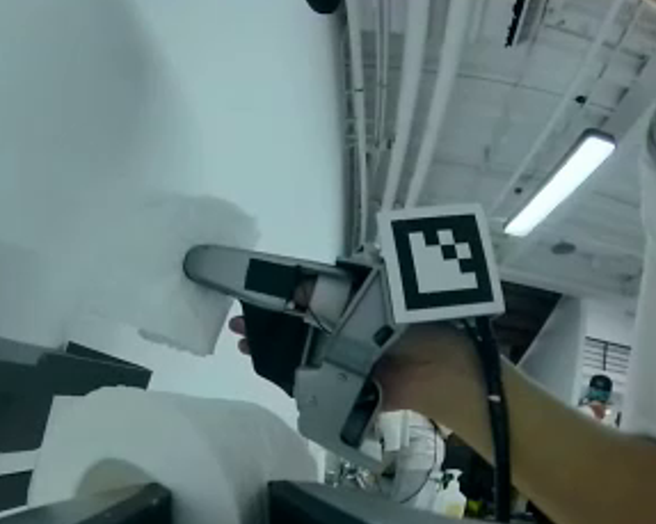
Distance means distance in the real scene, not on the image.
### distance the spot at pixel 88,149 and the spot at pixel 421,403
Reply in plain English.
Around 0.31 m, point to point.

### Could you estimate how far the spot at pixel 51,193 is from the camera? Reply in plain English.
Its depth is about 0.19 m.

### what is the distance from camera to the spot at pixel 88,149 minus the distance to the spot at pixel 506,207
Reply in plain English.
My estimate is -2.72 m.

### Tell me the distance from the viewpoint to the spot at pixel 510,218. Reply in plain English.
Looks like 3.07 m.

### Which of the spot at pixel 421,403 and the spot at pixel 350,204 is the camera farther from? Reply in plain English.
I'd go with the spot at pixel 350,204.

